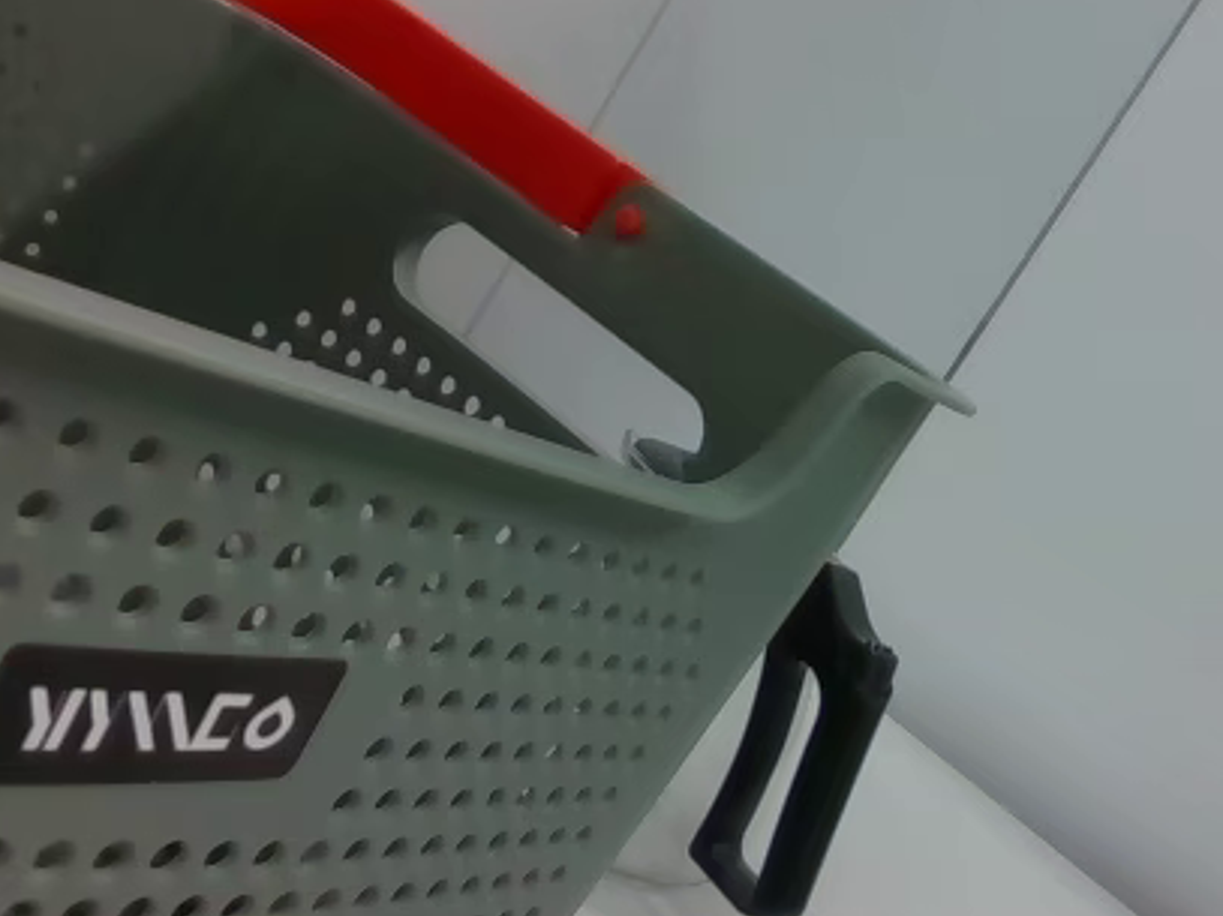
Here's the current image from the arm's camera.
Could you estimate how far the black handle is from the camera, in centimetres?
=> 54.6 cm
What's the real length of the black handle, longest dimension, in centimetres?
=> 10.2 cm
